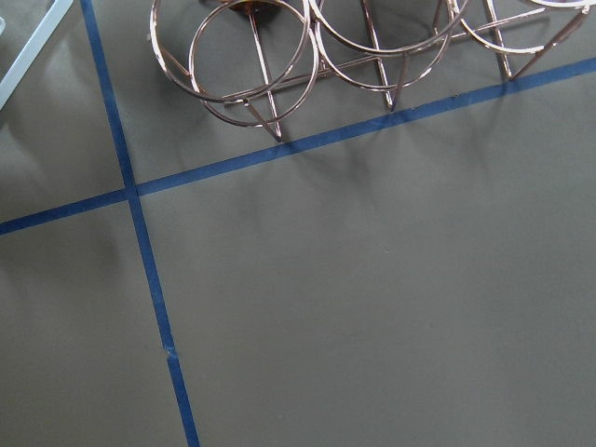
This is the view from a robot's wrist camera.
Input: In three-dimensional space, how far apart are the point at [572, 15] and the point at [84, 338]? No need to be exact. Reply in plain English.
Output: Taking depth into account, the point at [572, 15] and the point at [84, 338] are 460 millimetres apart.
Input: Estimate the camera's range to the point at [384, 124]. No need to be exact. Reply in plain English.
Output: Measured from the camera, the point at [384, 124] is 333 millimetres away.
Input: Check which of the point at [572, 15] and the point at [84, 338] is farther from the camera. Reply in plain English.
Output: Of the point at [572, 15] and the point at [84, 338], the one sitting further away is the point at [84, 338].
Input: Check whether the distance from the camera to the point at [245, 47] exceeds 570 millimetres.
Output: No
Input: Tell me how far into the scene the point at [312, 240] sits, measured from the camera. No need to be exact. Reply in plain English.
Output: The point at [312, 240] is at a depth of 341 millimetres.
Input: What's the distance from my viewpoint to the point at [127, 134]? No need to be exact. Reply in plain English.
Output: The camera is separated from the point at [127, 134] by 360 millimetres.
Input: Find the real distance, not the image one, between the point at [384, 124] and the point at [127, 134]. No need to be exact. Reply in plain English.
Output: The vector from the point at [384, 124] to the point at [127, 134] has a length of 210 millimetres.
